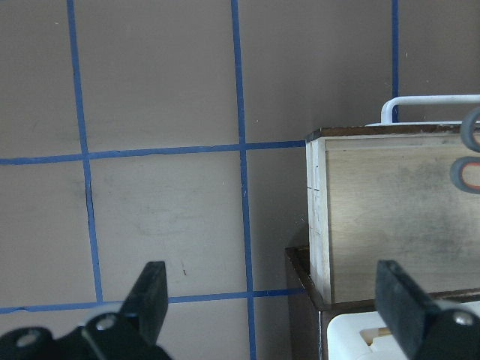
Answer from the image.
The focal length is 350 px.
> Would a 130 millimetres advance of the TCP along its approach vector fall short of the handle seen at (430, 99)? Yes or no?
Yes.
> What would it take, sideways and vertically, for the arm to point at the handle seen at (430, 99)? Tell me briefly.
Just 190 millimetres to the right and 78 millimetres up.
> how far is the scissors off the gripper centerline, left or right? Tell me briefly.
220 millimetres to the right, more or less.
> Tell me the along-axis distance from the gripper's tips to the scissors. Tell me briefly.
I'd say 234 millimetres.
